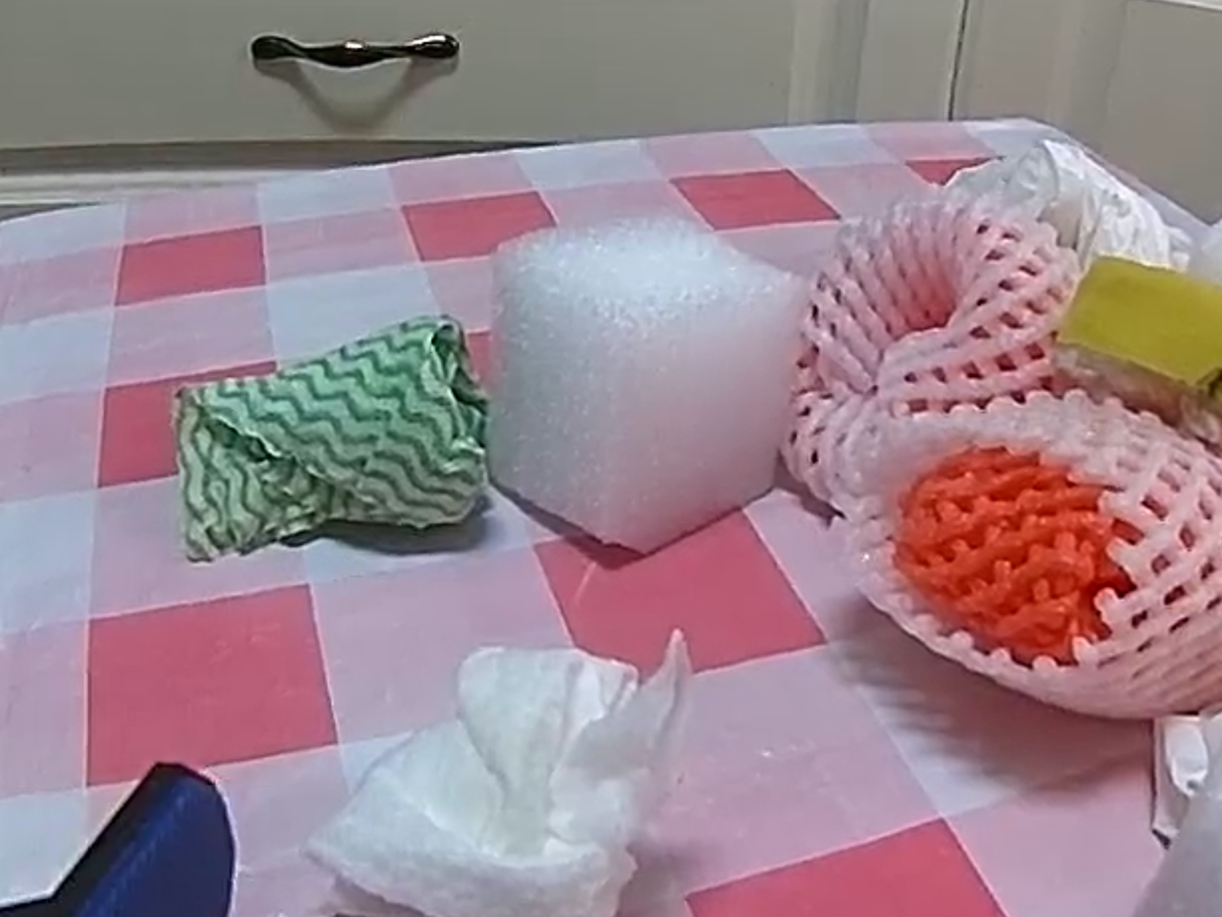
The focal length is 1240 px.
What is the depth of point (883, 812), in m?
0.247
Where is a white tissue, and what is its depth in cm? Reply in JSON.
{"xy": [500, 824], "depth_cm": 19.5}
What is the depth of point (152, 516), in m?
0.306
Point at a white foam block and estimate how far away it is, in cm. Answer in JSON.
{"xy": [643, 346], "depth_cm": 27.4}
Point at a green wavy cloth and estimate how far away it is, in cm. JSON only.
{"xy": [376, 426], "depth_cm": 28.5}
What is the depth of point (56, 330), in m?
0.383
